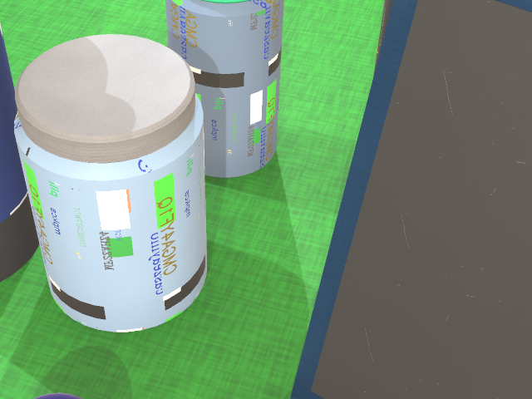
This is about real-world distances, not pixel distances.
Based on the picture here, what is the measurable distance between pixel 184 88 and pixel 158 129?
0.090 feet

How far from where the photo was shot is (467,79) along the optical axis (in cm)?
29.7

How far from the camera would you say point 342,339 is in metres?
0.371

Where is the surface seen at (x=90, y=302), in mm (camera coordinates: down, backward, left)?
(50, -417, 86)

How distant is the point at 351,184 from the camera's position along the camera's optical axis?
0.339 metres

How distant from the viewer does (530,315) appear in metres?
0.318

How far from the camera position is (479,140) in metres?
0.303

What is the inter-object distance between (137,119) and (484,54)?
0.145m

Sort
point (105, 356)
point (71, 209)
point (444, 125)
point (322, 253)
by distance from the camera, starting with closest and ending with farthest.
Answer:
point (444, 125) < point (71, 209) < point (105, 356) < point (322, 253)

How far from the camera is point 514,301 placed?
0.320 m

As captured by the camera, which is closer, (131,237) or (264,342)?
(131,237)

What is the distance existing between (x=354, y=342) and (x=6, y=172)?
0.631 ft

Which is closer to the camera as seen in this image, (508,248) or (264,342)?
(508,248)

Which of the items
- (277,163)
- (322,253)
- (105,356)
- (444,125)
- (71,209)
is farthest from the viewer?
(277,163)

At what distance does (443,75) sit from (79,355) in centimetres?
23.6

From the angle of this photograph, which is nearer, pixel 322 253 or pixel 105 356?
pixel 105 356

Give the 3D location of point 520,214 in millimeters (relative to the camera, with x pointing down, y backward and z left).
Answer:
(6, -305, -92)

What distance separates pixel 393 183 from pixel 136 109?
0.373 feet

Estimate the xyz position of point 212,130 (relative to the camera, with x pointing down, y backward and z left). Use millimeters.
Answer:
(-40, -491, 31)

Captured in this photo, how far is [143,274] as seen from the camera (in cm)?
40.4

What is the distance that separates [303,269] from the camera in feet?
1.551

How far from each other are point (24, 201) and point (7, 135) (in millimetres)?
46

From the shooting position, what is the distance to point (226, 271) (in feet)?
1.543
